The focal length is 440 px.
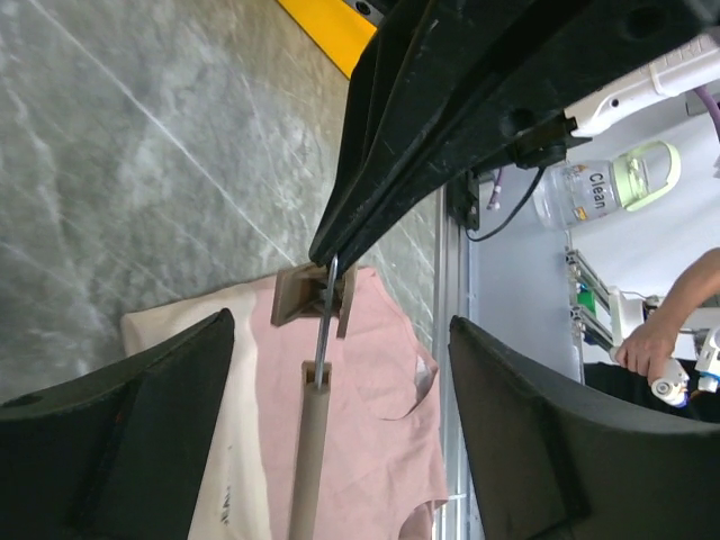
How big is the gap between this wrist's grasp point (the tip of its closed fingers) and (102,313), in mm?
139

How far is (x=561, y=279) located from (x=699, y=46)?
549 millimetres

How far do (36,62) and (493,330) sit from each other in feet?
1.701

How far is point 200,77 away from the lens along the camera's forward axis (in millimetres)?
285

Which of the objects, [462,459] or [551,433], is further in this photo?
[462,459]

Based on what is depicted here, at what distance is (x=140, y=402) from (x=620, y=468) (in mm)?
83

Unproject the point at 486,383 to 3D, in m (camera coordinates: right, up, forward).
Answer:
(0.030, -0.026, 0.104)

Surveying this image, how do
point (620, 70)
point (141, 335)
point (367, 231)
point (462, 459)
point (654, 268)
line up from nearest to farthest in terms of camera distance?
point (620, 70), point (367, 231), point (141, 335), point (462, 459), point (654, 268)

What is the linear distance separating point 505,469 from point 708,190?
62.63 inches

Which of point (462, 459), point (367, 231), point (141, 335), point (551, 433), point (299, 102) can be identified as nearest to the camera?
point (551, 433)

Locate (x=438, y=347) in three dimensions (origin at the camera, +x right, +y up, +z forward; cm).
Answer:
(8.3, -7.7, 45.8)

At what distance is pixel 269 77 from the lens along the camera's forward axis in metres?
0.333

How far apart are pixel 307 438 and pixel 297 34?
13.08 inches

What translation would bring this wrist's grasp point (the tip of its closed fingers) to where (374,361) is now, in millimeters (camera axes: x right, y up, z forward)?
(19, -57, 221)

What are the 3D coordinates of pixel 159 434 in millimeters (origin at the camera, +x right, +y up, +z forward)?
(-44, -36, 96)

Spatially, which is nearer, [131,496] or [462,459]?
[131,496]

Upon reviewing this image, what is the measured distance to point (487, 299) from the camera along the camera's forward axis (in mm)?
569

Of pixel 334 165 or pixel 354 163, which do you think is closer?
pixel 354 163

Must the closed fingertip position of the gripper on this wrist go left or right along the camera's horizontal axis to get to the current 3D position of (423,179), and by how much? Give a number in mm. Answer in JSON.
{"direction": "right", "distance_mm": 25}

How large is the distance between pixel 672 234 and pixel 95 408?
170.4 cm

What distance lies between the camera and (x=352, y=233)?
0.144 meters

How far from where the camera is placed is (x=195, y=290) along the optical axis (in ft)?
0.845

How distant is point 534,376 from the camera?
91 millimetres

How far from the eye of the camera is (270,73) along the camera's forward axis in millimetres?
334

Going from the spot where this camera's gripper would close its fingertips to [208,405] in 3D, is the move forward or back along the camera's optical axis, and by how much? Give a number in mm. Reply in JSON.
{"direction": "back", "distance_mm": 24}

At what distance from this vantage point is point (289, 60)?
1.156 ft

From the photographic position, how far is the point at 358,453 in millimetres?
338
